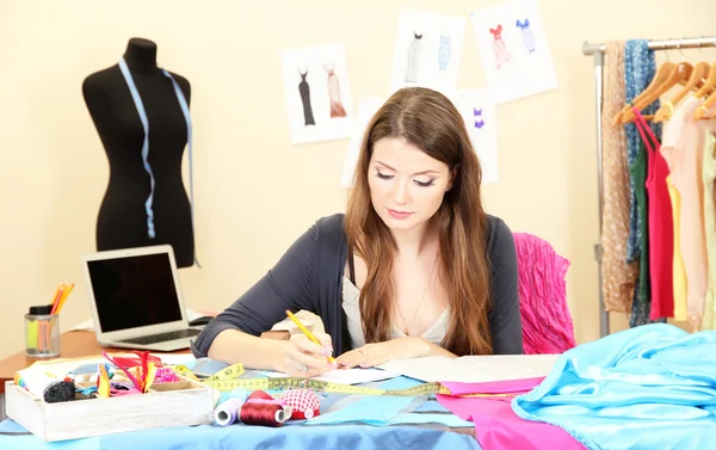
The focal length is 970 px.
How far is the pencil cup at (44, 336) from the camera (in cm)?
265.6
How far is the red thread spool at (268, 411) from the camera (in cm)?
148.0
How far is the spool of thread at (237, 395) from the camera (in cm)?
157.3
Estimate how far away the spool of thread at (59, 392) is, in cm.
144.1
